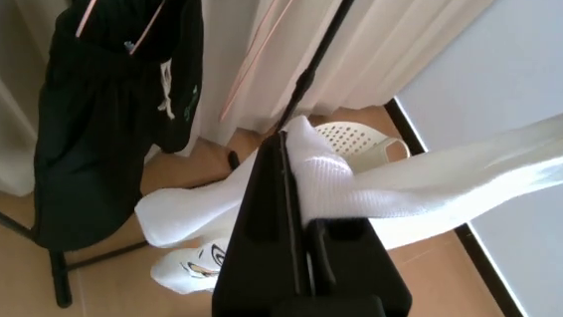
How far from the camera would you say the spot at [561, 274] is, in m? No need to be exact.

1.33

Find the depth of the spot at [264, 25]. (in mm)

940

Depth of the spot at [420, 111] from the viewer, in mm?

1736

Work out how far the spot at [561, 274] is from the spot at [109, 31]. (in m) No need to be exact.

1.72

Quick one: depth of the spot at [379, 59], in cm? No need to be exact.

139

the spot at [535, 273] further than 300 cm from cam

No

